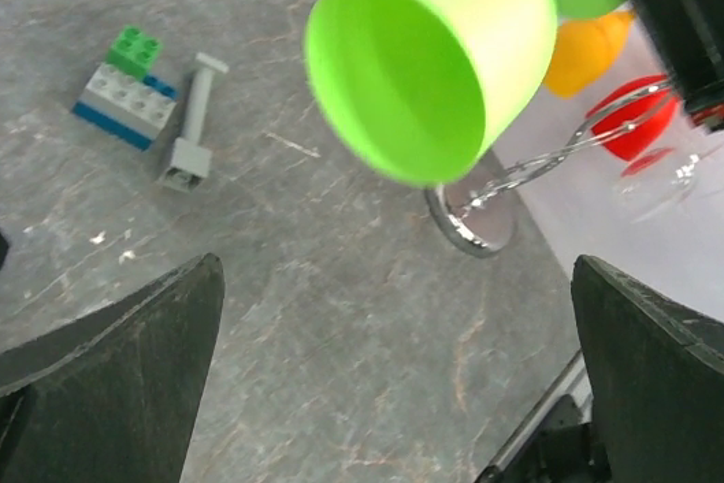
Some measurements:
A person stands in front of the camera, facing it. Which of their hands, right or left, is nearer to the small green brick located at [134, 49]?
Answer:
Right
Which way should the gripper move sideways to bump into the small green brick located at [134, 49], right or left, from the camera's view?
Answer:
Left
